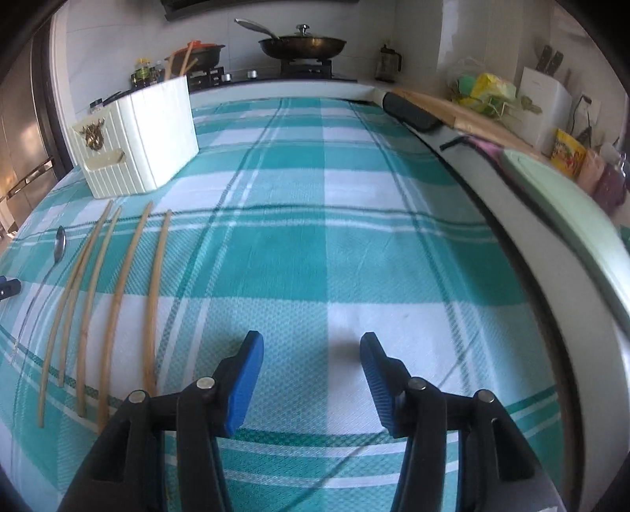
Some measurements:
Weighing pixel [282, 187] against pixel [262, 270] for camera distance, the nearer is pixel [262, 270].
The distance between the lens and pixel [322, 199] is 214 mm.
Pixel [240, 317] is at a depth of 136 mm.
Pixel [277, 94] appears at a camera distance of 528 mm.
The depth of pixel [138, 325] is 128 mm.
